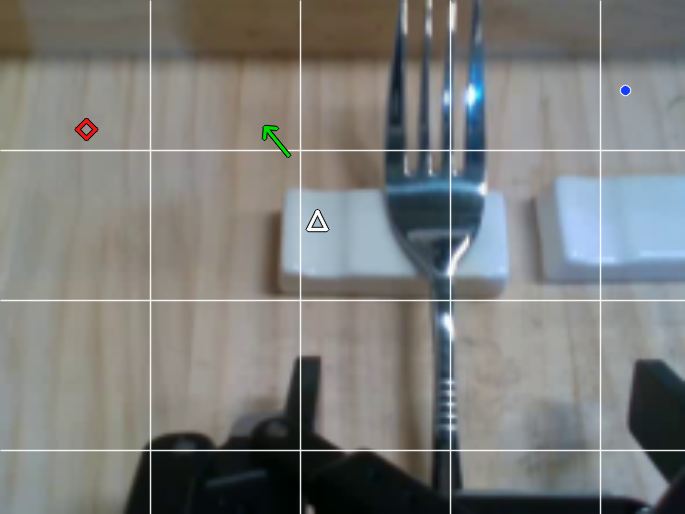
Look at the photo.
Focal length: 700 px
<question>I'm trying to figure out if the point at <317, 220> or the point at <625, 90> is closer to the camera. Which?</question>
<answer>The point at <317, 220></answer>
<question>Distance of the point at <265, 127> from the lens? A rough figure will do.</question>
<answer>26 cm</answer>
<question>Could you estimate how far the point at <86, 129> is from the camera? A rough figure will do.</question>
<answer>26 cm</answer>
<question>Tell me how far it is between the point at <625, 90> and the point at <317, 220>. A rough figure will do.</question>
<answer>13 cm</answer>
